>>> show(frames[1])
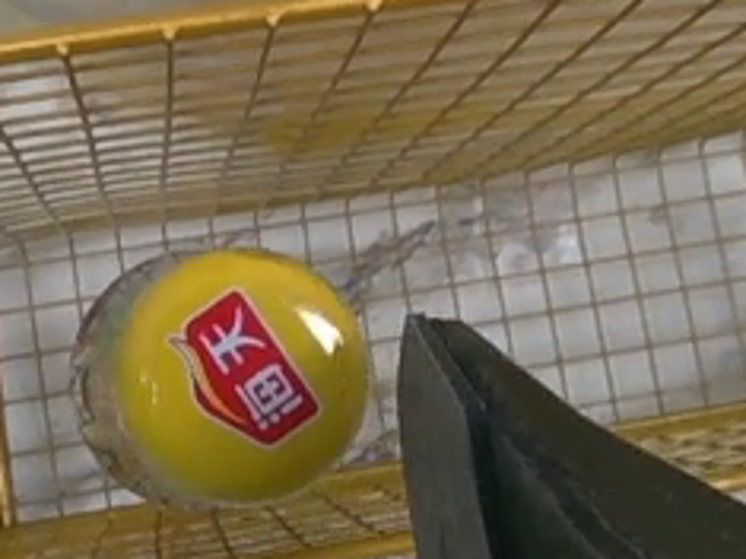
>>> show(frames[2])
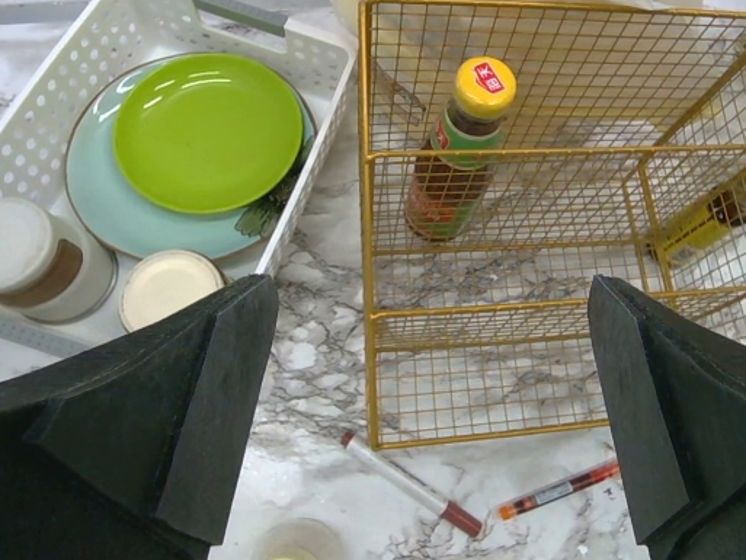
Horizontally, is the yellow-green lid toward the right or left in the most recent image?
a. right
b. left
a

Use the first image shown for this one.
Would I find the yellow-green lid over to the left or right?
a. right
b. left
b

